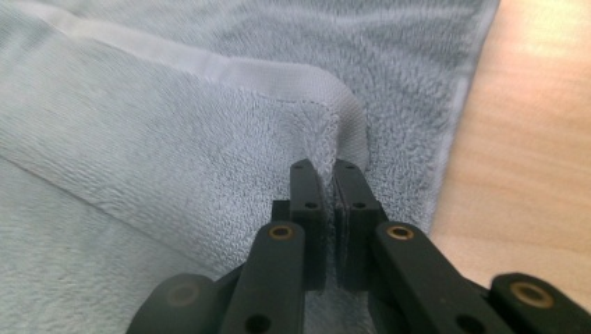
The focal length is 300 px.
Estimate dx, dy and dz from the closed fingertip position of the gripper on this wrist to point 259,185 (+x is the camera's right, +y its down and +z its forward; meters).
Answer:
(-0.022, -0.001, 0.007)

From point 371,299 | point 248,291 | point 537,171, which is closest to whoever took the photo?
point 248,291

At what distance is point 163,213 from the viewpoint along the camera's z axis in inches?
4.64

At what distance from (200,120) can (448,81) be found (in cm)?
11.1

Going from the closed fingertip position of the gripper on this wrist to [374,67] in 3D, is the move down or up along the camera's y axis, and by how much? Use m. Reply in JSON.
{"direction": "up", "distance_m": 0.053}

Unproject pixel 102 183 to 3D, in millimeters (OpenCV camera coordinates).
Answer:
(-83, 7, 131)

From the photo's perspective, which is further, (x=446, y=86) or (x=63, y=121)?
(x=63, y=121)

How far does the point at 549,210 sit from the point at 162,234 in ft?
0.466

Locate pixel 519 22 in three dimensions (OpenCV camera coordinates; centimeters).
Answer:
(10.8, -7.0, 14.5)

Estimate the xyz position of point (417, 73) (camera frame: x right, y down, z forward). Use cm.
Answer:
(5.1, -3.9, 12.5)

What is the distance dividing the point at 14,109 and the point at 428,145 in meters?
0.218

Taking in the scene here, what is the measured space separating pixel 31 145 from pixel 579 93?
25.7cm

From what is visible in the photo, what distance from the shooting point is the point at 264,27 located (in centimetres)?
16.8

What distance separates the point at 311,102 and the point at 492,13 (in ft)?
0.354

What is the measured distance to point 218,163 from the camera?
0.131 metres

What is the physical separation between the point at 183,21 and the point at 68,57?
0.236 ft

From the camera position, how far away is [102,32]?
0.185 m

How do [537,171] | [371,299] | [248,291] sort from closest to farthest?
[248,291] < [371,299] < [537,171]

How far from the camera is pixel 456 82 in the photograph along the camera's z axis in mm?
116

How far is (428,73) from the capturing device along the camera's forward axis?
0.403ft

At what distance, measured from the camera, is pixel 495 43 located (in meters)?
0.140

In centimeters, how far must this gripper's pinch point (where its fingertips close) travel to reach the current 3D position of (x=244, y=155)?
3.7

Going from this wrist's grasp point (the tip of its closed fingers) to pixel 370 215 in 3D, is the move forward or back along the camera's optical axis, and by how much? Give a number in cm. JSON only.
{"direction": "back", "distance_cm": 3.6}

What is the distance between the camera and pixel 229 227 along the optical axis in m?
0.111

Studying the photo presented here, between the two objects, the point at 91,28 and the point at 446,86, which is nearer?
the point at 446,86

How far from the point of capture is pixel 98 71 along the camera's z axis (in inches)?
6.78

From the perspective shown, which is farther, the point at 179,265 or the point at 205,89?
the point at 205,89
